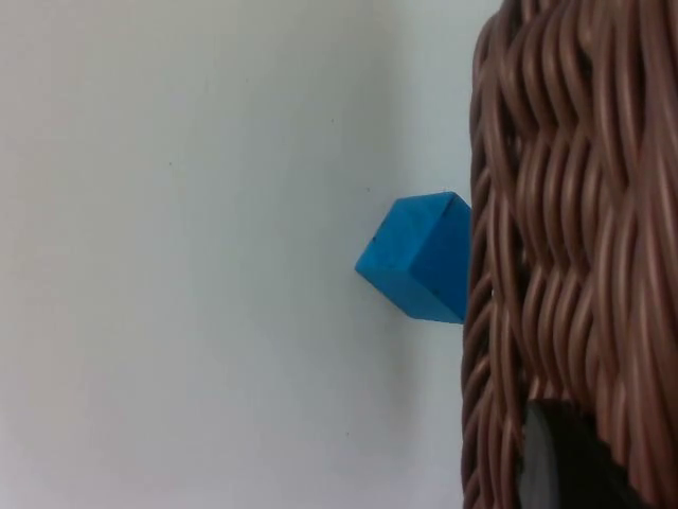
What is the distance between the camera and the block located at x=418, y=258? Report lengths in centimeters. A rough figure will do. Write numbers in words.
=> thirty-two centimetres
How far does the camera sit from the spot at x=370, y=226? Report lengths in centimeters. A rough figure will do. Write numbers in words.
=> thirty-six centimetres
Seen from the camera, which is farther off, the spot at x=35, y=242 or the spot at x=227, y=145?
=> the spot at x=227, y=145
The spot at x=13, y=492 is further than the spot at x=561, y=93 by how much? Report lengths in centimeters. A rough figure will do. Write numbers in words.
=> sixteen centimetres
Let me know whether the spot at x=514, y=137 is farther from the camera than 10 centimetres. True or false?
=> true
Tell me the distance from the camera to the spot at x=111, y=202. Report lengths in centimeters. A rough figure will do. Write numbers in words.
=> twenty-nine centimetres
